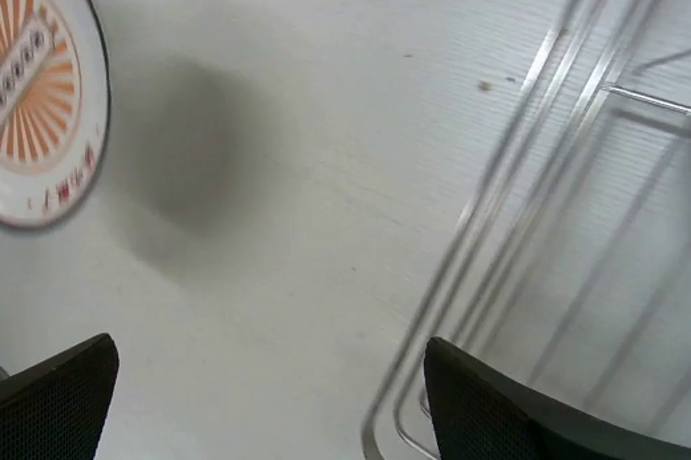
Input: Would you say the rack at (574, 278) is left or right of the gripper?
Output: right
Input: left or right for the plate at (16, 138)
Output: left
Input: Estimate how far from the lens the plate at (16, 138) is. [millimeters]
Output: around 323 mm
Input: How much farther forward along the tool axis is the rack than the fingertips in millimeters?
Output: around 115 mm
